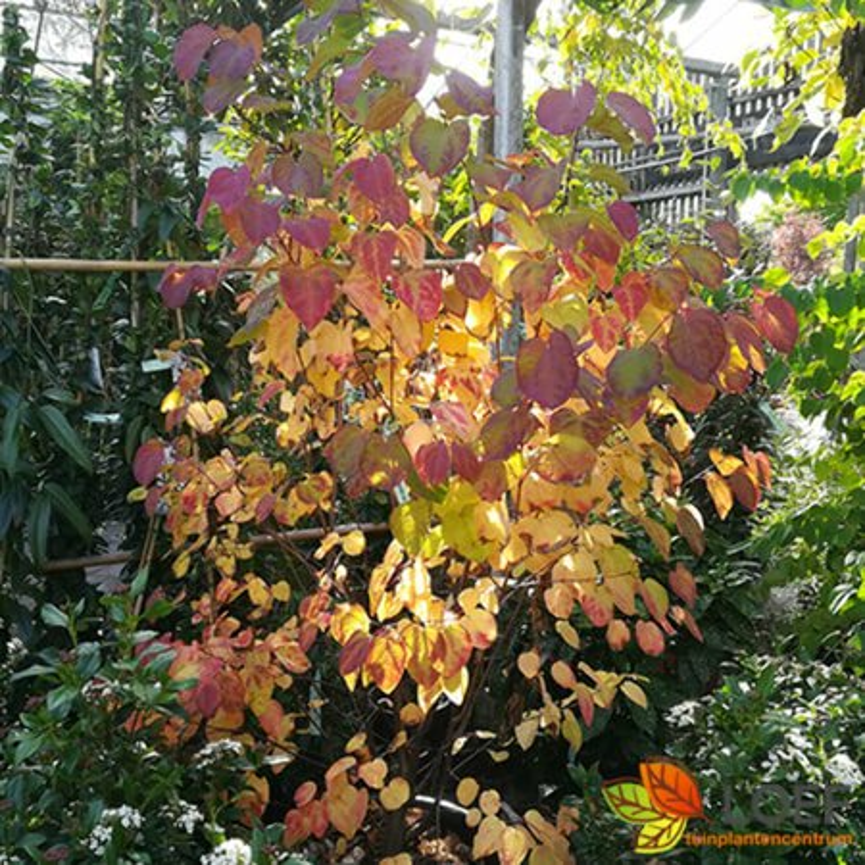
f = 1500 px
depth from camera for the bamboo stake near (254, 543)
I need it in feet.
8.2 ft.

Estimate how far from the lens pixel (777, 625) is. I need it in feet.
Estimated at 9.2 ft.

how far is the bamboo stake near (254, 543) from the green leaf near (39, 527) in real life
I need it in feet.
~1.2 ft

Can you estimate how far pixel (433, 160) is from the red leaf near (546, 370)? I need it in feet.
Just about 0.9 ft.

